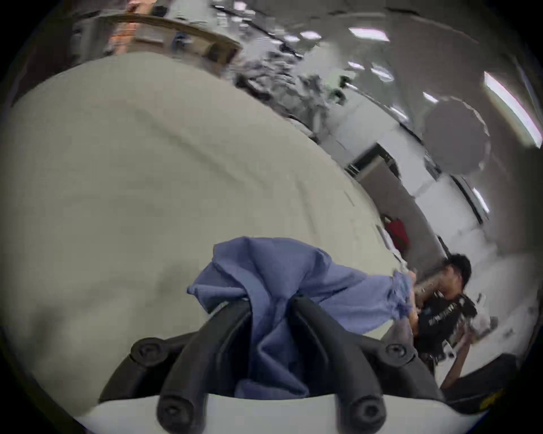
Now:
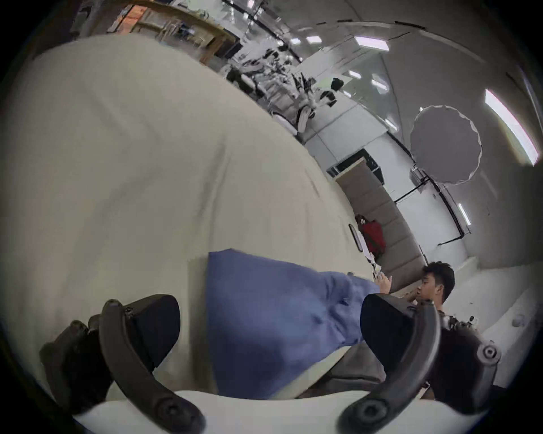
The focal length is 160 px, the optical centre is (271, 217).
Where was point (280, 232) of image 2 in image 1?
[344, 244]
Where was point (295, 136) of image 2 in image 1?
[311, 137]
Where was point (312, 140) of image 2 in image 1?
[328, 140]
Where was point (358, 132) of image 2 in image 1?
[371, 128]
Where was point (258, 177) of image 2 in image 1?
[320, 203]
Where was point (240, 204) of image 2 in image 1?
[322, 229]
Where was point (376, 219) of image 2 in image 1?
[399, 217]
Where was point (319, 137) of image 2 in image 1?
[333, 136]
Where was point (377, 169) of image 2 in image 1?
[393, 162]
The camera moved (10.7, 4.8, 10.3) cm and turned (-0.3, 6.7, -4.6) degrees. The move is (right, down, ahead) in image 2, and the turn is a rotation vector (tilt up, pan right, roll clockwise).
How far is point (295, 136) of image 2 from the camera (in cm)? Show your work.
In image 1: (311, 137)
Lens distortion: too large to triangulate
Depth by eye ≈ 238.7 cm
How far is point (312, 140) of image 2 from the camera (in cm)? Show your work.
In image 1: (328, 140)
Lens distortion: too large to triangulate
Depth by eye ≈ 322.9 cm
